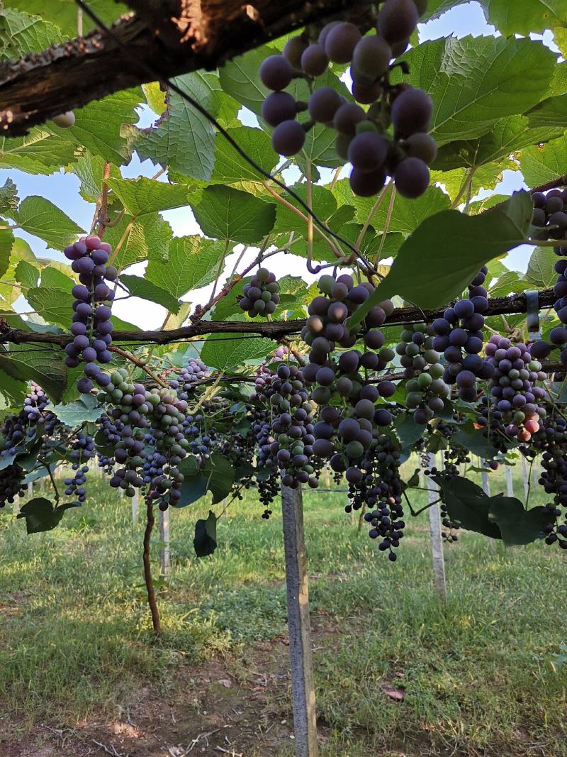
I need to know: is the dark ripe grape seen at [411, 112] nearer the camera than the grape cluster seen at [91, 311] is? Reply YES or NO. YES
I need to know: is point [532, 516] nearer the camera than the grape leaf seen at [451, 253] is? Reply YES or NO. NO
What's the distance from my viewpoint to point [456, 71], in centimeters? 52.1 cm
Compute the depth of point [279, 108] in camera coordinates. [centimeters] 31.0 cm
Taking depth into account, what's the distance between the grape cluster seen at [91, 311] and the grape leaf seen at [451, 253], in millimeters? 431 mm
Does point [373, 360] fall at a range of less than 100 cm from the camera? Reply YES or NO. YES
